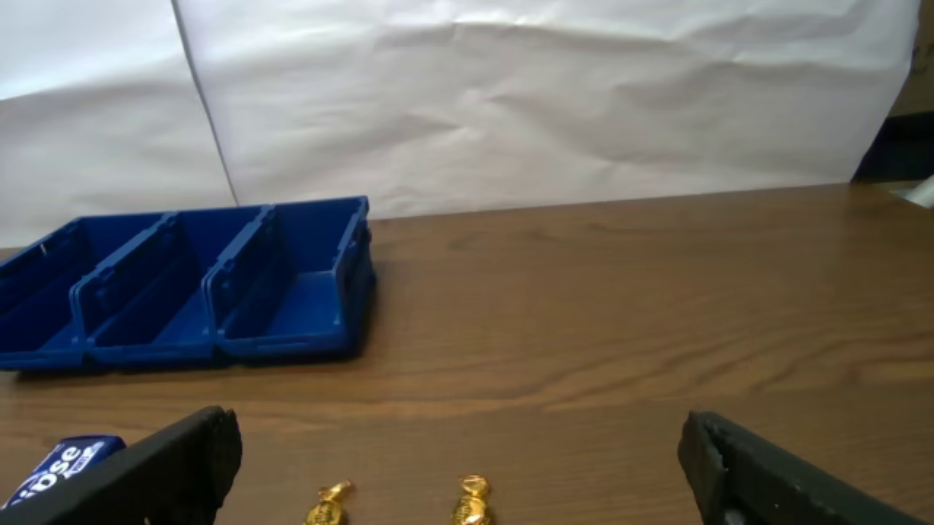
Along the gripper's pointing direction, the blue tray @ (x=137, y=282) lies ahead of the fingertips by 10.7 inches.
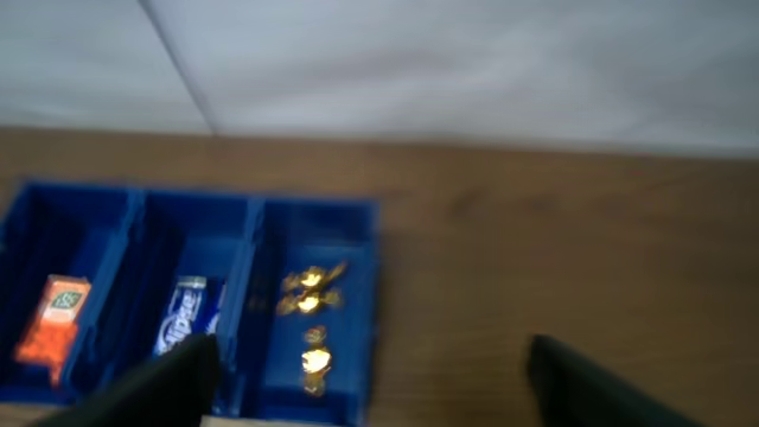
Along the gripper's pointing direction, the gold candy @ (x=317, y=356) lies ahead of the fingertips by 6.5 inches.
